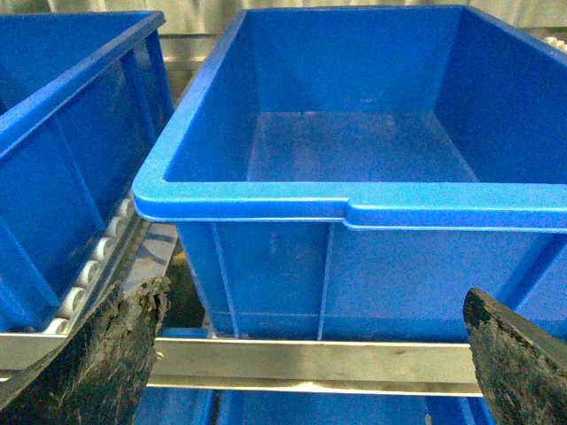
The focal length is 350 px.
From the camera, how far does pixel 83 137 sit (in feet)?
1.225

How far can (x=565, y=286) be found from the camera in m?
0.227

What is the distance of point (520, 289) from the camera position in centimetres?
22.9

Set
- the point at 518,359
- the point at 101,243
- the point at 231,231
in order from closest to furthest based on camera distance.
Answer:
the point at 518,359
the point at 231,231
the point at 101,243

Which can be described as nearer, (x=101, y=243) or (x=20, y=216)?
(x=20, y=216)

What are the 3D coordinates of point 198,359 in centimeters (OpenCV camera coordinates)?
(-6.8, 11.5, 28.3)

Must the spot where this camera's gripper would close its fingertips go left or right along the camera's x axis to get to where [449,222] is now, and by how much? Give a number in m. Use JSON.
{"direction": "right", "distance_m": 0.074}

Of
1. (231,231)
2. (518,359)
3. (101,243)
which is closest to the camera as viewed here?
(518,359)

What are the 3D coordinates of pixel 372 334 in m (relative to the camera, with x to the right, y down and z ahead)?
(0.072, 0.094, 0.281)

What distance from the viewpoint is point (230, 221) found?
0.190 m

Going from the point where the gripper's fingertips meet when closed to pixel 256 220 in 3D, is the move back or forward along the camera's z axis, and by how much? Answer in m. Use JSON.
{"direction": "forward", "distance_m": 0.086}

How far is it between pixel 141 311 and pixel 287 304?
181 mm

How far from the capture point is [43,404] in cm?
6.2

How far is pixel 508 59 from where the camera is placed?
41.8 cm

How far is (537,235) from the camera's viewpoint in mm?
198

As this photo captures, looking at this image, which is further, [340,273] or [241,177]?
[241,177]

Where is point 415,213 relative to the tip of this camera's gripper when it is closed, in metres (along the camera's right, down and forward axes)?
(0.056, -0.024, 0.070)

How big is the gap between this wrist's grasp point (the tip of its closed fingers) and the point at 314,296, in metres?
0.154

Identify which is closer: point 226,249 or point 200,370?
point 226,249

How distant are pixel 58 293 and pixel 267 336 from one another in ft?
0.734

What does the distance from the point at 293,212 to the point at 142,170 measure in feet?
0.308

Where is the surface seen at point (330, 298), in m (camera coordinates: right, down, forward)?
(0.034, 0.058, 0.251)

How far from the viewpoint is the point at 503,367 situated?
0.082m

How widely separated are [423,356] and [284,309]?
0.361 feet

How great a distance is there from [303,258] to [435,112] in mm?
523

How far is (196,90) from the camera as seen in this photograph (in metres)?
0.303
